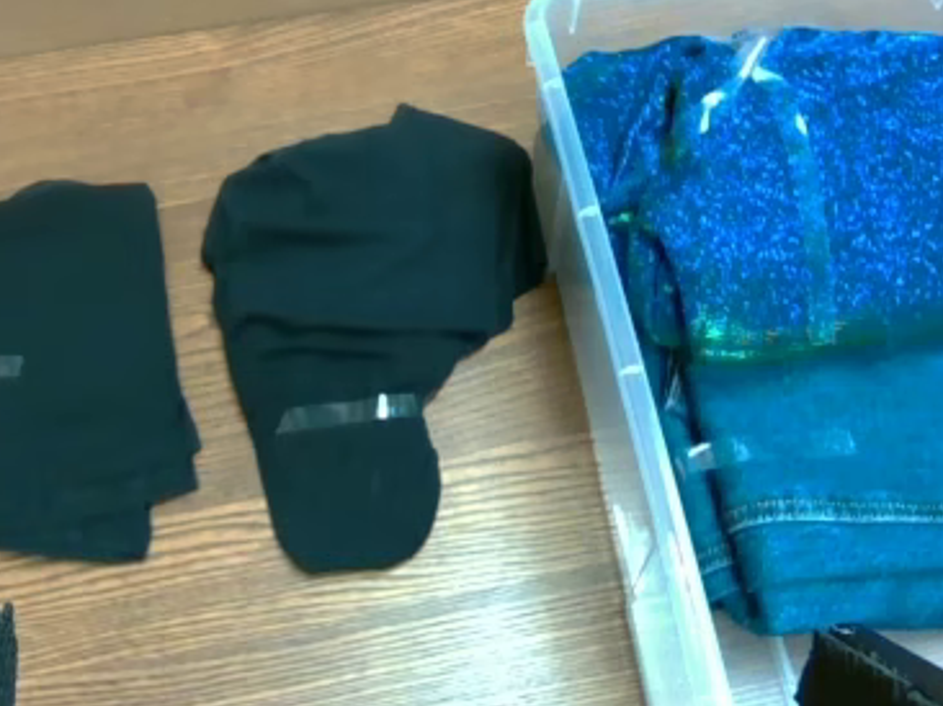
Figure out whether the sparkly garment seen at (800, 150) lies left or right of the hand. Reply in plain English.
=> Measured against the claw, the sparkly garment seen at (800, 150) lies right.
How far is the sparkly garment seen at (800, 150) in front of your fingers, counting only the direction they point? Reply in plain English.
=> For the fingertips to be even with the sparkly garment seen at (800, 150), the arm must advance 31.8 cm.
